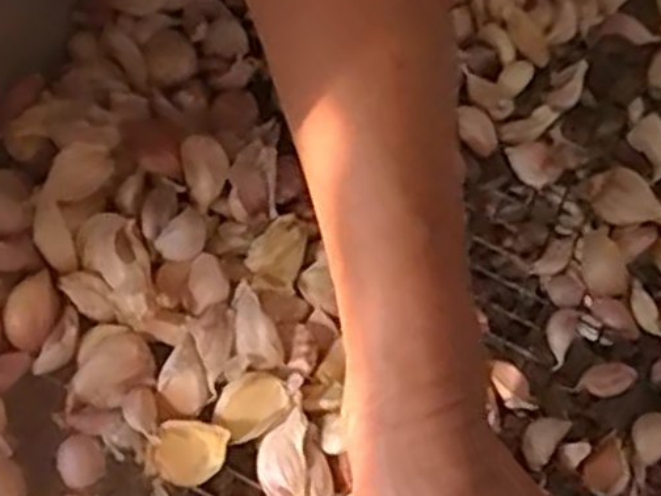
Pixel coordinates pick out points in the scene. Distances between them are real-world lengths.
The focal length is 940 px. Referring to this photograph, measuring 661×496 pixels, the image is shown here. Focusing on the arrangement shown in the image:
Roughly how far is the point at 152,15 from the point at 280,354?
0.577 feet

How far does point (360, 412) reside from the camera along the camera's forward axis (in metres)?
0.28

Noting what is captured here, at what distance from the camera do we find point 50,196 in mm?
385

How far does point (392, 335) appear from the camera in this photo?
0.28 meters

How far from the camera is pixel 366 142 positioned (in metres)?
0.28

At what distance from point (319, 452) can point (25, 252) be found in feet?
0.47

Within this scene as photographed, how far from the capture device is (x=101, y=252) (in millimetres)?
373

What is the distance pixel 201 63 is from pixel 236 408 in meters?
0.16

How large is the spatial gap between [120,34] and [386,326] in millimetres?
229

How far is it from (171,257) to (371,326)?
0.420 feet

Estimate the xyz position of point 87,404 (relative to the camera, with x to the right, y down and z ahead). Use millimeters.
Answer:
(-96, 62, 365)

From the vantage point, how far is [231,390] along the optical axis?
0.37m

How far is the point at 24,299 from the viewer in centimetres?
37.6

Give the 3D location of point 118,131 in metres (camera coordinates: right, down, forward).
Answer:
(-0.088, -0.047, 0.396)

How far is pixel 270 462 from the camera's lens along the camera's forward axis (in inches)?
14.15

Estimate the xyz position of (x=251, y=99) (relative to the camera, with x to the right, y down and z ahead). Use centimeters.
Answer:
(-3.5, -6.5, 42.8)

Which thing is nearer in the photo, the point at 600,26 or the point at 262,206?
the point at 262,206

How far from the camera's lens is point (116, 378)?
1.205 feet

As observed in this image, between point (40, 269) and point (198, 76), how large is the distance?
0.12m
